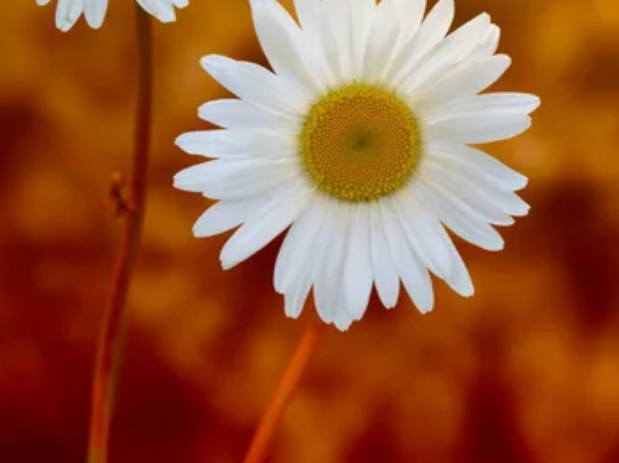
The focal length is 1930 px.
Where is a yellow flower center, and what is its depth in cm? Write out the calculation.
Location: (359, 142)
Edge pixels: (302, 155), (418, 131)
Span in the image = √((418 - 302)² + (155 - 131)²) = 118 px
Actual span ≈ 1.7 cm
Depth = focal length × actual span / span in the image = 1930 × 1.7 / 118 = 27.8 cm
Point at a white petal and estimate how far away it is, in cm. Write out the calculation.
Location: (235, 176)
Edge pixels: (173, 182), (296, 173)
Span in the image = √((296 - 173)² + (182 - 173)²) = 123 px
Actual span ≈ 1.8 cm
Depth = focal length × actual span / span in the image = 1930 × 1.8 / 123 = 28.2 cm
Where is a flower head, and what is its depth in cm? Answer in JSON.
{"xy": [359, 146], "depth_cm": 27.9}
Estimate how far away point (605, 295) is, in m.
0.363
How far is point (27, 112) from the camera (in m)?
0.361
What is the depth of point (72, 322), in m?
0.357
